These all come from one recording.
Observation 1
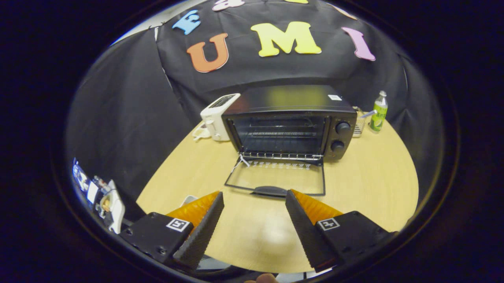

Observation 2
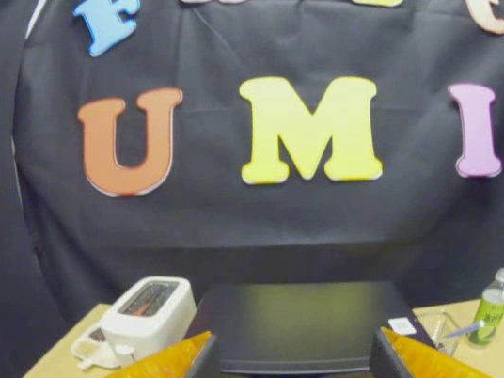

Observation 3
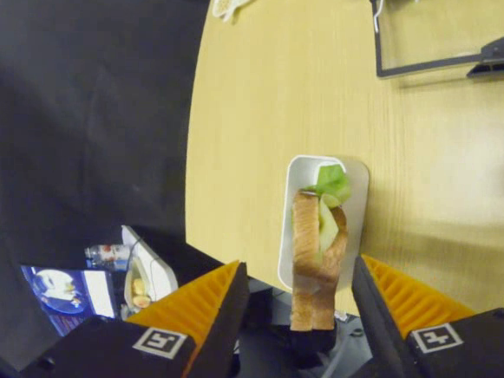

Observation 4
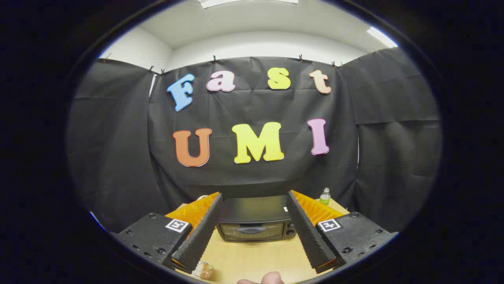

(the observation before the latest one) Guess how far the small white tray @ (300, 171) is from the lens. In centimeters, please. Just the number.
29.1
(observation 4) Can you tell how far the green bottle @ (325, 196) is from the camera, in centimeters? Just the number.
57.1
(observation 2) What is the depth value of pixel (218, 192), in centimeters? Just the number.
78.7
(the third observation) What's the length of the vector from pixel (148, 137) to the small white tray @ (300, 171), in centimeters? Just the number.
61.1
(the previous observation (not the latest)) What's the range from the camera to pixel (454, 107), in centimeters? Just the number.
18.0
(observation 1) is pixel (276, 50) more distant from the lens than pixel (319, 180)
yes
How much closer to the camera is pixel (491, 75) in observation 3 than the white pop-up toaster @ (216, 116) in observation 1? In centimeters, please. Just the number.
29.6
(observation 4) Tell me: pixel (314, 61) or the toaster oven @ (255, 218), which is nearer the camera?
toaster oven @ (255, 218)
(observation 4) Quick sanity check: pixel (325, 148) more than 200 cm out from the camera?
no
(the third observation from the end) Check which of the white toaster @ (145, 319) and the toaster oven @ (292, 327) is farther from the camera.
white toaster
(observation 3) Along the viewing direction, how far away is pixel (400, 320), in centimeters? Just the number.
8.1
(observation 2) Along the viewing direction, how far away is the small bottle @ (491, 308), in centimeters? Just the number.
40.3
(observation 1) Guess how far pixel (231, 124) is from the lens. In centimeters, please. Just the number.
33.6
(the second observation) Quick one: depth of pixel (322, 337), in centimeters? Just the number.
32.8
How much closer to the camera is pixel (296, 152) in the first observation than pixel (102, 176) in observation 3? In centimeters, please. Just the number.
36.1
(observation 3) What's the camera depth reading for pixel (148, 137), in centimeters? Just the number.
76.5
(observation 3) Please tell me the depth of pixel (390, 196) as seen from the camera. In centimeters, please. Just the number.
22.6
